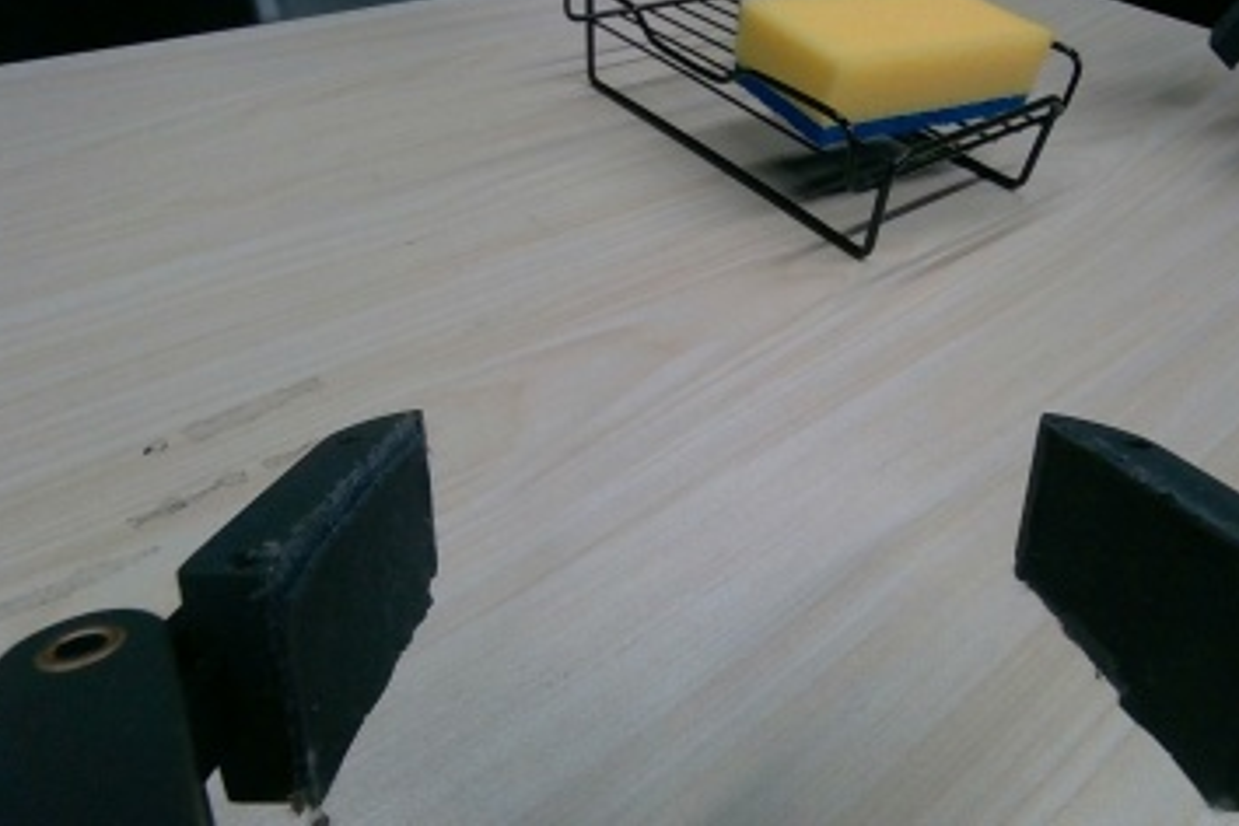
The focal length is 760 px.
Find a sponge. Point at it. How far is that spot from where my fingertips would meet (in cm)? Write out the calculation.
Where the fingertips would meet: at (726, 456), depth ≈ 11.4 cm
Sponge: at (915, 57), depth ≈ 28.5 cm
Ahead = object depth − fingertip depth = 28.5 − 11.4 = 17.1 cm
Right of the fingertips ≈ 8.6 cm
Down from the fingertips ≈ -13.9 cm
Distance = √(ahead² + right² + down²) = √(17.1² + 8.6² + (-13.9)²) = 23.7 cm
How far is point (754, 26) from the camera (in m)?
0.30
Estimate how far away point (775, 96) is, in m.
0.30
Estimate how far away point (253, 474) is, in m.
0.21
